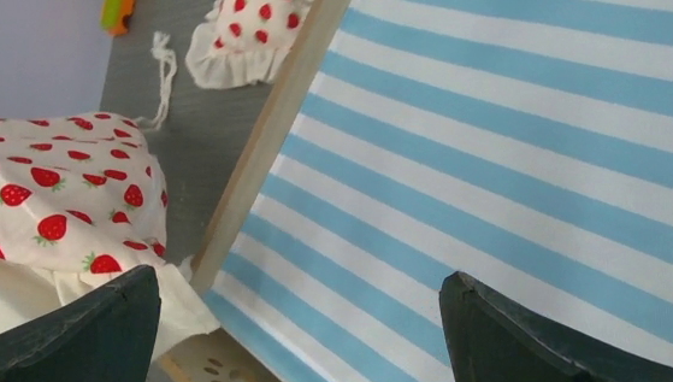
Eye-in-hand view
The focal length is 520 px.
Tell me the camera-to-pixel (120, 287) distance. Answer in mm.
That's 121 millimetres.
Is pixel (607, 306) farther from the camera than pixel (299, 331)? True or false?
false
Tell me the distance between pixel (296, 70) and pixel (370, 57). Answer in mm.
approx 63 millimetres
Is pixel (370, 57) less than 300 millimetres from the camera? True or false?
false
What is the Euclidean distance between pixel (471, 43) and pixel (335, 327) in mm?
Looks like 233 millimetres.
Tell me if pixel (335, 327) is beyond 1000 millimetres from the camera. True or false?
false
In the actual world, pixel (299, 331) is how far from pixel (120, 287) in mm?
My estimate is 300 millimetres.
